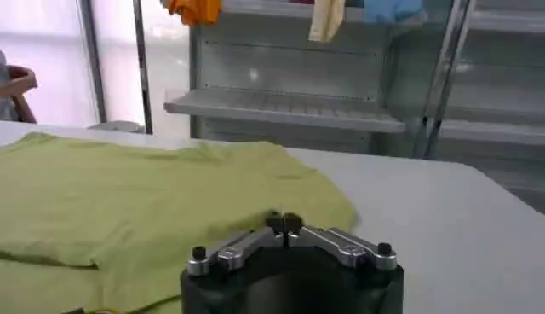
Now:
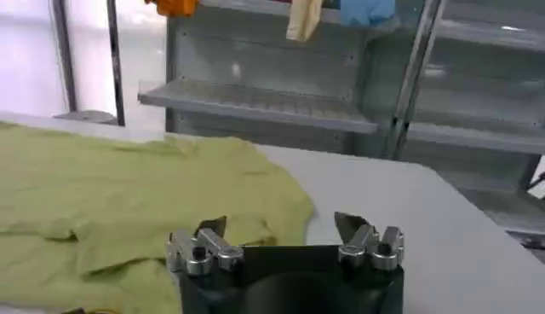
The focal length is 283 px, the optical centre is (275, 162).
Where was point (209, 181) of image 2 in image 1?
[242, 186]
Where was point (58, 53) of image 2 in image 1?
[89, 67]
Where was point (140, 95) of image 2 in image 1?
[166, 104]
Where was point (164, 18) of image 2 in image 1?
[187, 28]
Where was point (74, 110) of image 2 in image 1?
[104, 121]
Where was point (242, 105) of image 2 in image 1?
[266, 109]
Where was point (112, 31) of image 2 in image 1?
[140, 45]
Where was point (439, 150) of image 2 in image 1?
[473, 149]
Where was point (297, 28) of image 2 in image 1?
[320, 29]
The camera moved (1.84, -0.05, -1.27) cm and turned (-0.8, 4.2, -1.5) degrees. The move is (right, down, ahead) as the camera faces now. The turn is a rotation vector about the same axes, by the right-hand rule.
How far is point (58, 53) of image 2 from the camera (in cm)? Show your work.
Same point in image 1: (89, 67)
Lens distortion: small
Corrected for the turn = (89, 67) rotated by (0.8, -4.2, 1.5) degrees = (59, 52)
Disparity in x = 59 - 58 = 1 px, too small to triangulate
Depth by eye ≈ 157.6 cm
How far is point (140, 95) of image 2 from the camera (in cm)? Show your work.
Same point in image 1: (166, 104)
Lens distortion: small
Corrected for the turn = (166, 104) rotated by (0.8, -4.2, 1.5) degrees = (143, 95)
Disparity in x = 143 - 140 = 3 px, too small to triangulate
Depth by eye ≈ 104.3 cm
